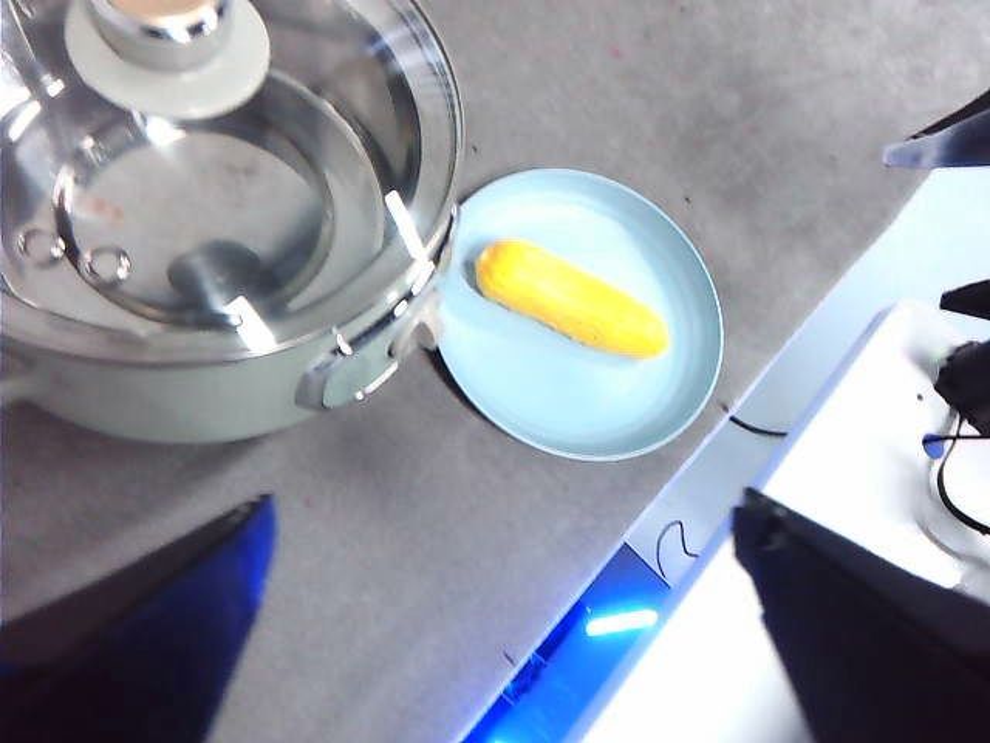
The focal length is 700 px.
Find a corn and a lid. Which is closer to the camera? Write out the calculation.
Corn: at (571, 299), depth ~ 42.8 cm
Lid: at (234, 203), depth ~ 38.1 cm
Comparison: 38.1 < 42.8
Closer: lid
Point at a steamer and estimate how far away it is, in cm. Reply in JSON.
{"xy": [172, 395], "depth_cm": 28.1}
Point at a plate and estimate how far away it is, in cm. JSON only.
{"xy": [526, 395], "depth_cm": 43.2}
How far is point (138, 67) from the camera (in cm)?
25.3
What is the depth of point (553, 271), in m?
0.429
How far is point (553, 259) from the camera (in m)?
0.434
